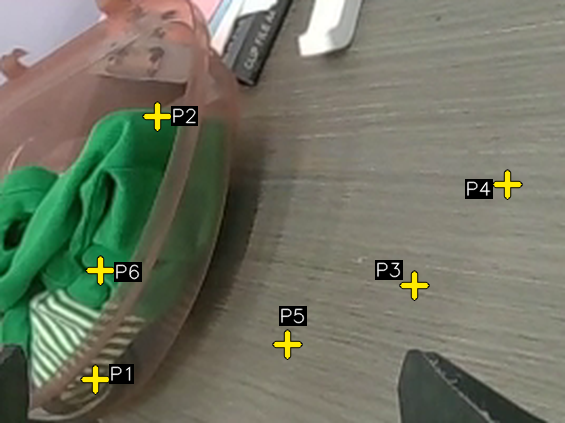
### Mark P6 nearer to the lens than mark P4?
No.

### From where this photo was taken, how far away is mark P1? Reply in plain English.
562 mm or so.

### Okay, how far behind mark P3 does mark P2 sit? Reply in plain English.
Depth difference is 79 mm.

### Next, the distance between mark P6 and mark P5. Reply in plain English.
About 139 mm apart.

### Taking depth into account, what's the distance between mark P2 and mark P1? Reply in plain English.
Roughly 188 mm.

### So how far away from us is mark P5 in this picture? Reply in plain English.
Looks like 552 mm.

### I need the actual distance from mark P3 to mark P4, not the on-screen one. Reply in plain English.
Close to 79 mm.

